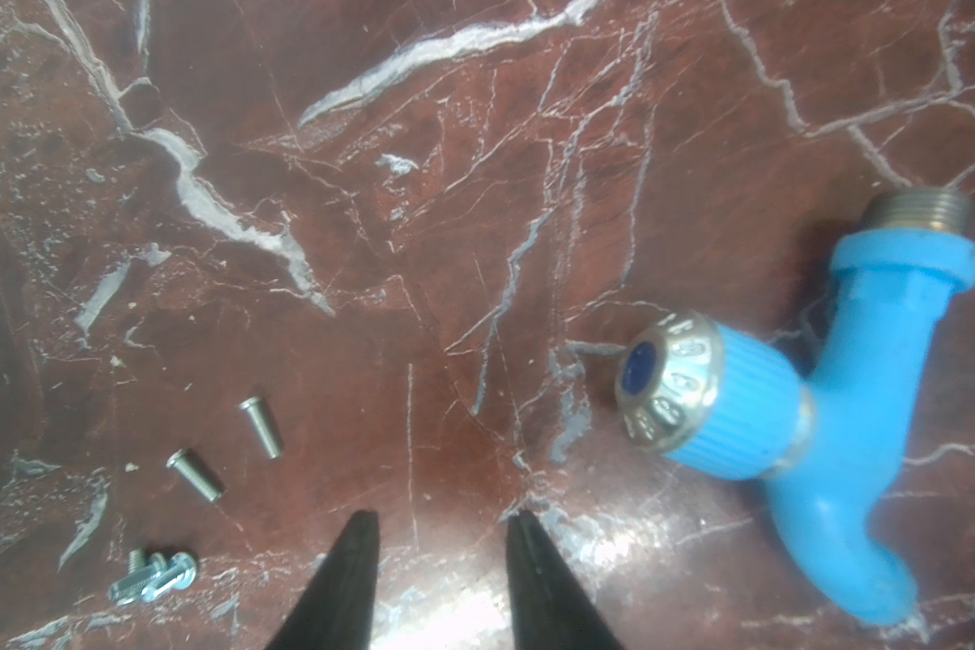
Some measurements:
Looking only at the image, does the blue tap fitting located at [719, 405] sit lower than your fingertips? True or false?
False.
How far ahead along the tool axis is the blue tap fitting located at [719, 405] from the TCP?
The blue tap fitting located at [719, 405]: 0.010 meters.
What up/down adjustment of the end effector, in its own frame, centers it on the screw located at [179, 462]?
Move the gripper 0.027 meters down.
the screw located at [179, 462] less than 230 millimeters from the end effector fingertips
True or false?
true
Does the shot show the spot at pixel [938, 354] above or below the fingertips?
The spot at pixel [938, 354] appears above the fingertips in the shot.
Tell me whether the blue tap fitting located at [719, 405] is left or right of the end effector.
Looks like right.
